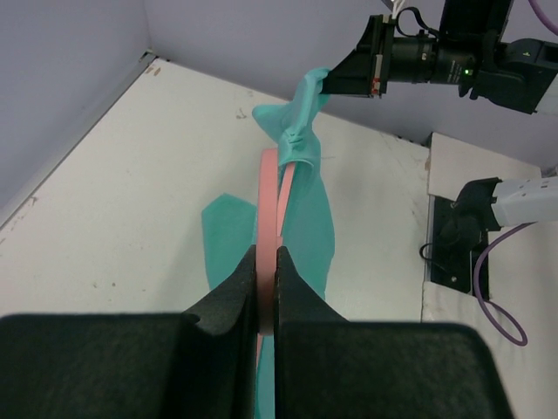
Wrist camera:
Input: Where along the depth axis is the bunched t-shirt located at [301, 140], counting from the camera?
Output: 0.249 m
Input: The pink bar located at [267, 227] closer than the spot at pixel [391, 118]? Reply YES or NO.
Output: YES
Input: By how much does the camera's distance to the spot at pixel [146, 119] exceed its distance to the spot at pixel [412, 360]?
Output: 0.688 m
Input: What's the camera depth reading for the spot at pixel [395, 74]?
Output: 0.454 m
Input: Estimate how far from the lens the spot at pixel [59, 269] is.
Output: 0.527 m
